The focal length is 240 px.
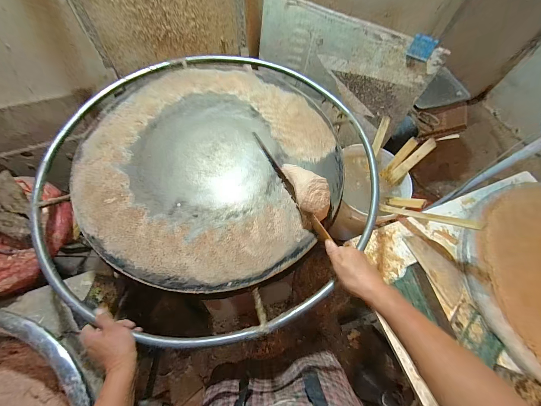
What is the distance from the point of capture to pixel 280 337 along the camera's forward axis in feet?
4.06

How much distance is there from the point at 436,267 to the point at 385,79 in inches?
25.03

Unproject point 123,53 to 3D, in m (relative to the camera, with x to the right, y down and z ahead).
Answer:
(-0.487, -0.493, 0.793)

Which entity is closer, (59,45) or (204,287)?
(204,287)

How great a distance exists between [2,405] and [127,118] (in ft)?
2.22

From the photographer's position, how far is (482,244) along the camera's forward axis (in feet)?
2.28

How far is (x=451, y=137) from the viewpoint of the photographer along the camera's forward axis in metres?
1.26

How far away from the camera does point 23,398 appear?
50.1 centimetres

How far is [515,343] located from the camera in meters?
0.60

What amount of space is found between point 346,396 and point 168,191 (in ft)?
1.99

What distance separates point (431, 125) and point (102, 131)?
124.6cm

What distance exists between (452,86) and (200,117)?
129.1cm

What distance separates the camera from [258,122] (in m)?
0.65

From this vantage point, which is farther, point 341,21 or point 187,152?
point 341,21

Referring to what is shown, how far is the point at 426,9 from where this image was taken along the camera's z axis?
1.09 meters

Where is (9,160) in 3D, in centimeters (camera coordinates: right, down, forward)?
(-96.8, -15.9, 88.9)

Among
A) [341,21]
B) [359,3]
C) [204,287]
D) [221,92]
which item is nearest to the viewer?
[204,287]

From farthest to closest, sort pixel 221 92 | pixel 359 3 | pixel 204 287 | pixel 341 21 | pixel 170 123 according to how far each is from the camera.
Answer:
pixel 359 3 > pixel 341 21 > pixel 221 92 > pixel 170 123 > pixel 204 287

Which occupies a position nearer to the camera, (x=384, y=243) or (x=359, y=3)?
(x=384, y=243)

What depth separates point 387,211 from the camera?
787mm

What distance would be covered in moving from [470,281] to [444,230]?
0.16m

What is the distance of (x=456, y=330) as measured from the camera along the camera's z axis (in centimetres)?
64.5

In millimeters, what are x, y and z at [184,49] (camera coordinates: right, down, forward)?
(-307, -545, 855)
